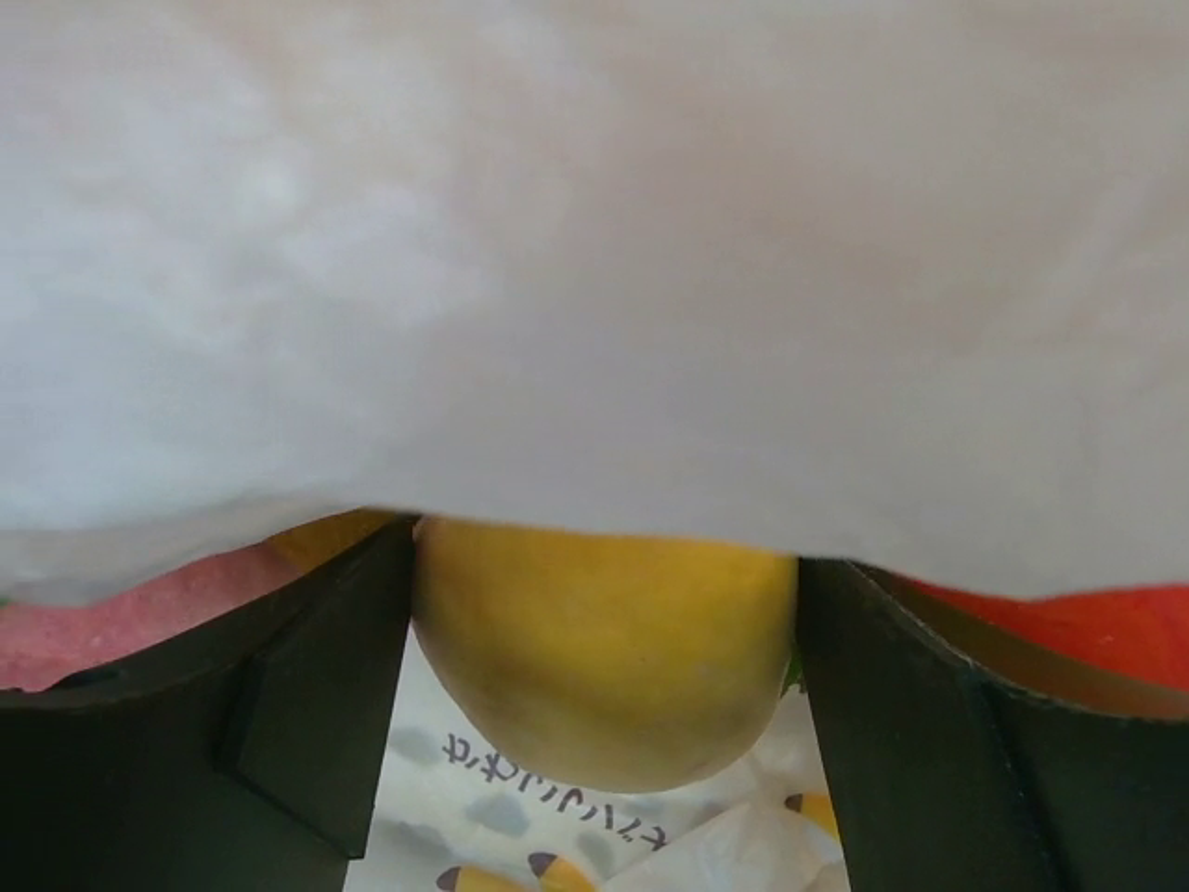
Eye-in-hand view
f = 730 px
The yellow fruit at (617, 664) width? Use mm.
Around 65 millimeters, I'd say.

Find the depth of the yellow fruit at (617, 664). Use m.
About 0.117 meters from the camera.

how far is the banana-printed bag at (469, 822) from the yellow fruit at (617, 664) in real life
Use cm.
Around 12.4 centimeters, point to point.

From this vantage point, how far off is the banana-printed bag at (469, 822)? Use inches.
Its depth is about 8.2 inches.

